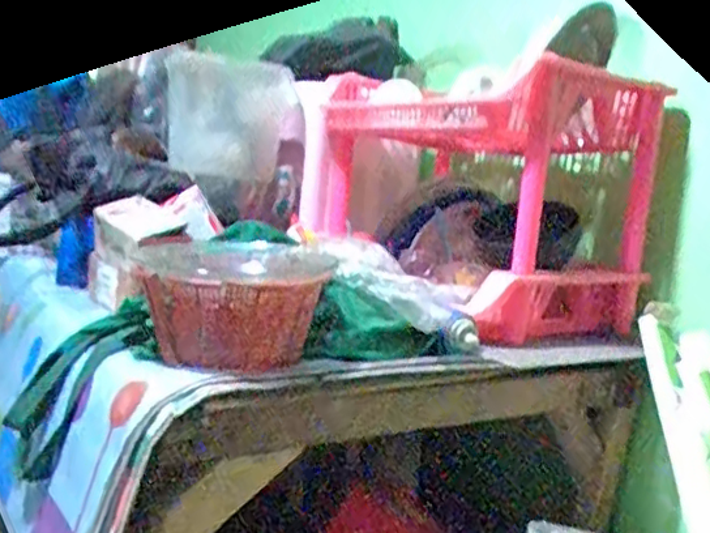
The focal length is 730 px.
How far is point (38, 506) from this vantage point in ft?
2.53

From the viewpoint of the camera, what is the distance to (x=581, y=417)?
96.0cm

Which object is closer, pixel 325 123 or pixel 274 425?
pixel 274 425

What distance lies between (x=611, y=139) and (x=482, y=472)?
0.49 m

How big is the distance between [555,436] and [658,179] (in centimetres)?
38.1

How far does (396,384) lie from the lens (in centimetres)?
77.4

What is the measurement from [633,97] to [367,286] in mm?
464

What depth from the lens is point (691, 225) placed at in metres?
0.99

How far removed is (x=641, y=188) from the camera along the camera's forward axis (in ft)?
3.26

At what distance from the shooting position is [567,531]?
1.00m

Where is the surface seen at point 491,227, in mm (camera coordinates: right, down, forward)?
(196, -55, 1036)

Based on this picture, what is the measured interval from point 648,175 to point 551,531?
0.51 meters

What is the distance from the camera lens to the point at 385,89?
3.718ft

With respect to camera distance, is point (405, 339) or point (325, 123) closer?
point (405, 339)

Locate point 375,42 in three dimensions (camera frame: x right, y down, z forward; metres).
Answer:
(0.032, -0.357, 1.157)

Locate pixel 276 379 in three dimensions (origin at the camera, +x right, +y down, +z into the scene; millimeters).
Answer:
(-77, 110, 708)

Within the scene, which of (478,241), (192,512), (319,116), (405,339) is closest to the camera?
(192,512)

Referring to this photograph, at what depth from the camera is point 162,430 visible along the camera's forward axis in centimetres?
65.4

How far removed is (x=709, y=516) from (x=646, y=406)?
0.637 feet

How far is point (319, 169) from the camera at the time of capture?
47.41 inches

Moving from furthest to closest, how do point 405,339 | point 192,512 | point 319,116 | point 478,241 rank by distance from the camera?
point 319,116, point 478,241, point 405,339, point 192,512

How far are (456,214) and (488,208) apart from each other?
50 mm

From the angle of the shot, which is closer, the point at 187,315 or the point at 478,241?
the point at 187,315
